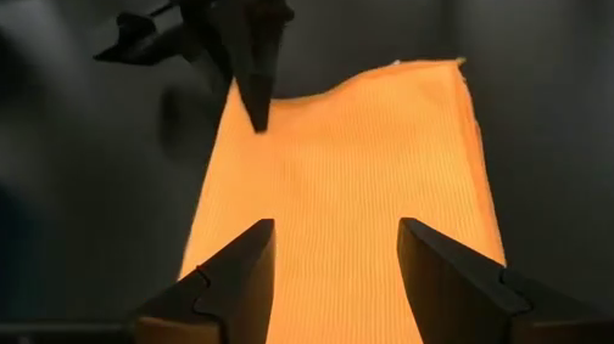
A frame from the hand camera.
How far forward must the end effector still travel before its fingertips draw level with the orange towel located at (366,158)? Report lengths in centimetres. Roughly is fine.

12 cm

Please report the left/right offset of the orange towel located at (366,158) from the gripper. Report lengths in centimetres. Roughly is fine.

Right 3 cm

